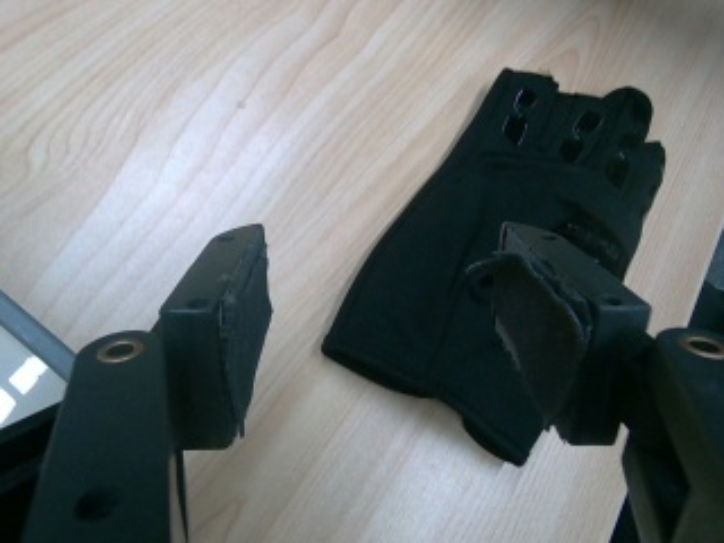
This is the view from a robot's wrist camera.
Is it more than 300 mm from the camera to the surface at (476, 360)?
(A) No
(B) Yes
A
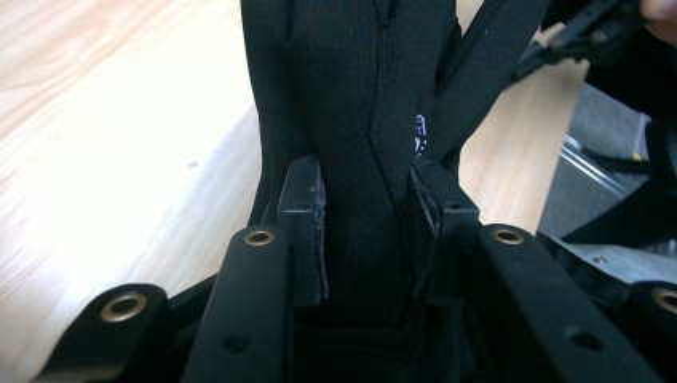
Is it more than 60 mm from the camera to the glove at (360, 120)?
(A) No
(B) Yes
B
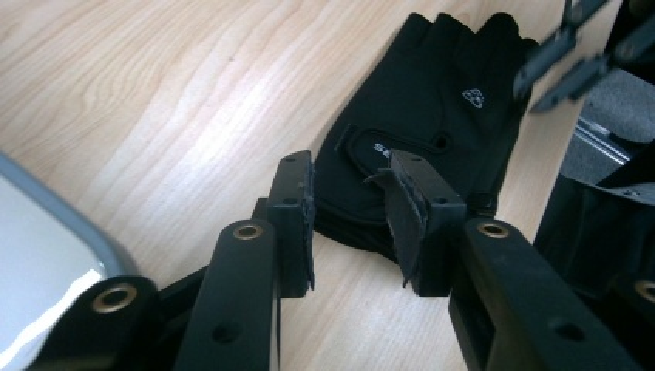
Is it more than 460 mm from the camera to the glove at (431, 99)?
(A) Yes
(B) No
B
